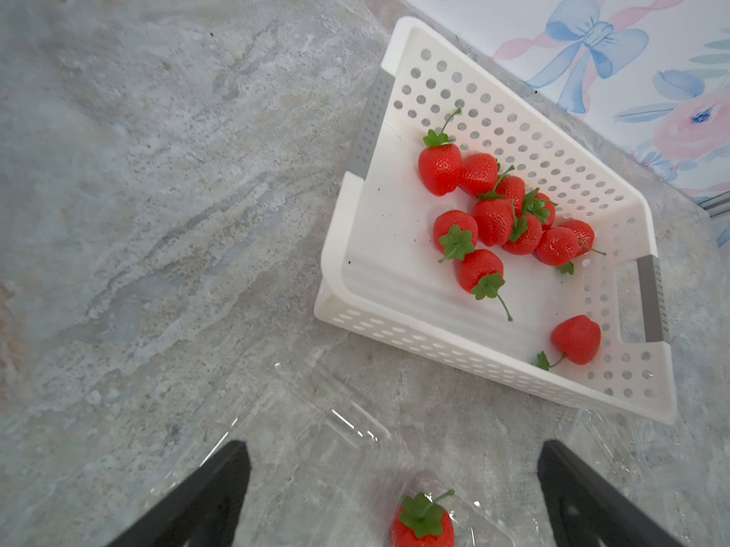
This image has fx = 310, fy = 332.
Along the gripper's pointing direction, the white basket at (391, 292) lies ahead of the fingertips by 15 centimetres.
